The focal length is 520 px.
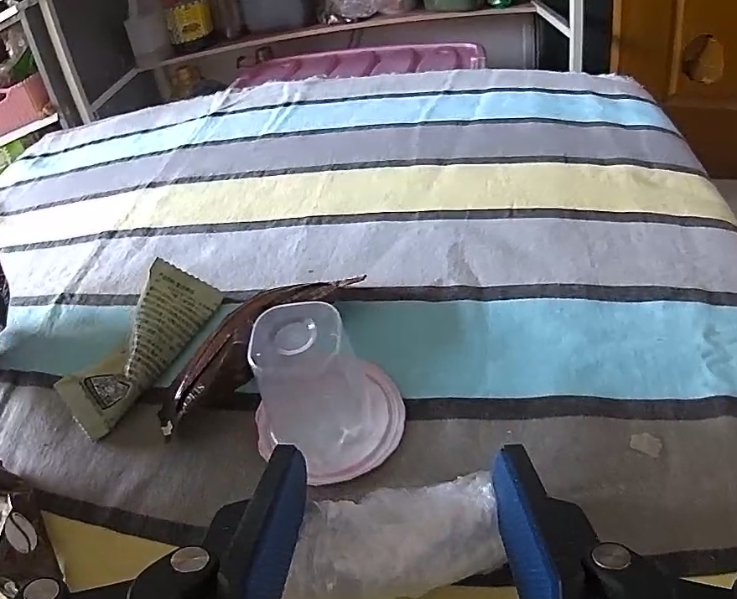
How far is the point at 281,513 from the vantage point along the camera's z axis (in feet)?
0.301

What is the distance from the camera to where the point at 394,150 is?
0.284 meters

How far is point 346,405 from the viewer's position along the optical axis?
0.470ft

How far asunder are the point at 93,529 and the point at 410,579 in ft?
0.353

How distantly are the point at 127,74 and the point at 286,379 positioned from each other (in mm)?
1243

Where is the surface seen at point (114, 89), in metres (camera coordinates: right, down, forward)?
(-0.591, -0.494, 1.028)

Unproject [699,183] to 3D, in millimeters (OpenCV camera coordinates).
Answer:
(172, -64, 226)

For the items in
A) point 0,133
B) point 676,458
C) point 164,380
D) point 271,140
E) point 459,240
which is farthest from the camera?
point 0,133

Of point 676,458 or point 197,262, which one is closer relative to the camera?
point 676,458

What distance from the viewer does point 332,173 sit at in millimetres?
274

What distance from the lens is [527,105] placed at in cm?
30.8

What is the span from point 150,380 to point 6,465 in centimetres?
7.6

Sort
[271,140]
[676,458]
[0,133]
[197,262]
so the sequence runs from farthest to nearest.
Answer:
[0,133], [271,140], [197,262], [676,458]

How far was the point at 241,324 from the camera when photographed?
16.7 centimetres

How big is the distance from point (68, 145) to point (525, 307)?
445 millimetres

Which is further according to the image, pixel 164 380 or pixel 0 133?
pixel 0 133

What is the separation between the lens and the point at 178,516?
0.141 meters

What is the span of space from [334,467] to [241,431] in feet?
0.117

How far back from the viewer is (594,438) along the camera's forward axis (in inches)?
5.44

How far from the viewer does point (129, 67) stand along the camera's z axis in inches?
42.99

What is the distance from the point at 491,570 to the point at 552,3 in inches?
46.72

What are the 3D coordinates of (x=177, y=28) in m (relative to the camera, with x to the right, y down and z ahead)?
(-0.462, -0.654, 1.060)

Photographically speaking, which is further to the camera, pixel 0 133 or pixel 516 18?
pixel 516 18
